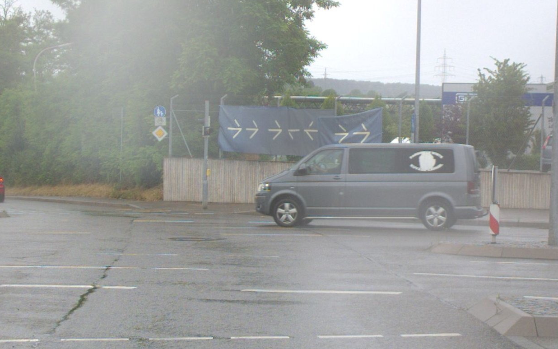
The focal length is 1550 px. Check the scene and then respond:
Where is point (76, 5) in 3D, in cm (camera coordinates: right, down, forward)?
(-956, -791, 7306)

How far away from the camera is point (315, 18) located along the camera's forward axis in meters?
57.3

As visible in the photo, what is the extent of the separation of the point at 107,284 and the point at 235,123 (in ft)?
106

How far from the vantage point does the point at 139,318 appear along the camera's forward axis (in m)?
14.6

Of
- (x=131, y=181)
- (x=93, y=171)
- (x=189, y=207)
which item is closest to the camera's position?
(x=189, y=207)

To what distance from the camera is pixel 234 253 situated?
24.6 metres

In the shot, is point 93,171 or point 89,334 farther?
point 93,171

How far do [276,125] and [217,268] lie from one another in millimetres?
28505

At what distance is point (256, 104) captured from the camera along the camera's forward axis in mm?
56138

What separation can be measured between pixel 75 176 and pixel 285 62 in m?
23.7

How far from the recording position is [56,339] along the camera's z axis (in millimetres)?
12886

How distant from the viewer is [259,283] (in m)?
19.0

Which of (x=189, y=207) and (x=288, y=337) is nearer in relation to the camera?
(x=288, y=337)

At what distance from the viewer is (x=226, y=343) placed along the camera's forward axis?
12541 millimetres

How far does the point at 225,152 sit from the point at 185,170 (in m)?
3.06

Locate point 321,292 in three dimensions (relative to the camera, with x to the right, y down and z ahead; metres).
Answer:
(0.47, 1.32, 17.41)

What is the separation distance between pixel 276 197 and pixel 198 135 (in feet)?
20.4

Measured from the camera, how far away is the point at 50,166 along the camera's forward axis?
3132 inches

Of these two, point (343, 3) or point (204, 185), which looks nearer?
point (204, 185)

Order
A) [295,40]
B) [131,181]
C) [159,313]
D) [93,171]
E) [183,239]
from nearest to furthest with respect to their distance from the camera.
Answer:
1. [159,313]
2. [183,239]
3. [295,40]
4. [131,181]
5. [93,171]

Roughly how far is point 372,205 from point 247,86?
19.2 meters

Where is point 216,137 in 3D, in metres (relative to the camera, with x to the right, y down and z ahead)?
(-2.20, -1.29, 54.85)

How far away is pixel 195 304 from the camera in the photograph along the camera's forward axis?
1612 centimetres
